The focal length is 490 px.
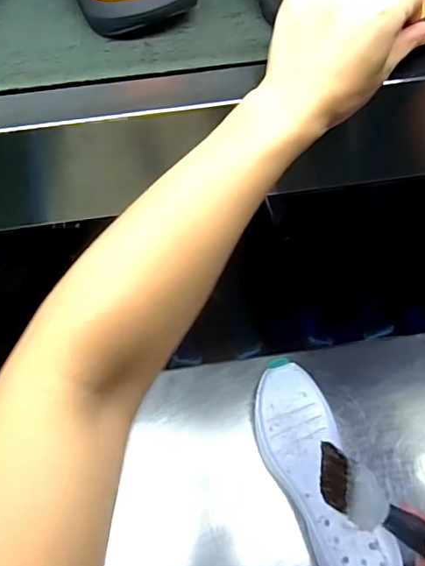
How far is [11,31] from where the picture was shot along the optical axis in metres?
0.380

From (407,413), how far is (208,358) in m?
0.262

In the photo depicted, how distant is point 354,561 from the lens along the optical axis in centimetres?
53.0

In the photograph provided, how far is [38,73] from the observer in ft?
1.116

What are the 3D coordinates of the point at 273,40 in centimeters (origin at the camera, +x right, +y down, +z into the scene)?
(3.9, -15.2, 29.1)

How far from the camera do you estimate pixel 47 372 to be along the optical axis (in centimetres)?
20.0

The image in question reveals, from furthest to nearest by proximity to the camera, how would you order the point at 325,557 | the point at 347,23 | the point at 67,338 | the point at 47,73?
the point at 325,557 > the point at 47,73 > the point at 347,23 > the point at 67,338

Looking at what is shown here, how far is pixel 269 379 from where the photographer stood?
618 millimetres

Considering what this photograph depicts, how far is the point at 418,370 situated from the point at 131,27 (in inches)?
21.47

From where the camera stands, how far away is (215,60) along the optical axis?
1.155 ft

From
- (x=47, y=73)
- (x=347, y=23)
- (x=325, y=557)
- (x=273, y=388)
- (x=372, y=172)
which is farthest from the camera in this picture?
(x=372, y=172)

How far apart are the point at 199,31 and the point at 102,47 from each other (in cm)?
8.1

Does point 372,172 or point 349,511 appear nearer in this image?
point 349,511

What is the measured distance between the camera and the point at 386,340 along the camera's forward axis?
68.7 cm

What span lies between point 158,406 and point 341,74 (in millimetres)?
468

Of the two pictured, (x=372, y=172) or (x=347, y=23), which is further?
(x=372, y=172)

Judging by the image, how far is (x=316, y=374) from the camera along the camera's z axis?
25.66 inches

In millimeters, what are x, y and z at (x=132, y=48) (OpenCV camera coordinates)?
(-63, -184, 359)

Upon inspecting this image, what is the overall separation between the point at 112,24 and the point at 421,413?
55.8cm

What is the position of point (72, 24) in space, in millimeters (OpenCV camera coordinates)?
(-121, -224, 389)

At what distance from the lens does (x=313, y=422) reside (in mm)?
608

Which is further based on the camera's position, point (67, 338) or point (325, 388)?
point (325, 388)

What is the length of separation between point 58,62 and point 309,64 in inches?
7.69
